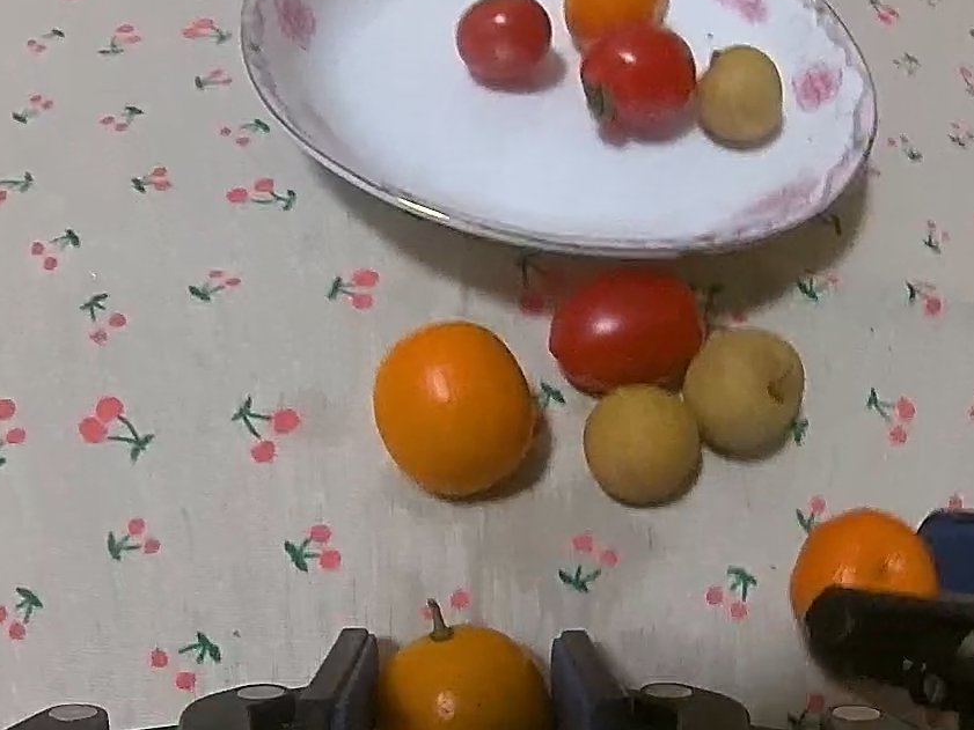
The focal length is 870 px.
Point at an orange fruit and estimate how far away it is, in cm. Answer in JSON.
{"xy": [456, 408], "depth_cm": 17.3}
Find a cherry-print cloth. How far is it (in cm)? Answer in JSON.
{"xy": [6, 413], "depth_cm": 19.1}
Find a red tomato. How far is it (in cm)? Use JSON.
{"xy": [502, 37], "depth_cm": 22.9}
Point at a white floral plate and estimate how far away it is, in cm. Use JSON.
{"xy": [353, 12], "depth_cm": 24.8}
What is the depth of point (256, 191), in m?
0.226
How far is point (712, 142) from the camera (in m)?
0.241
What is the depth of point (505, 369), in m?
0.178
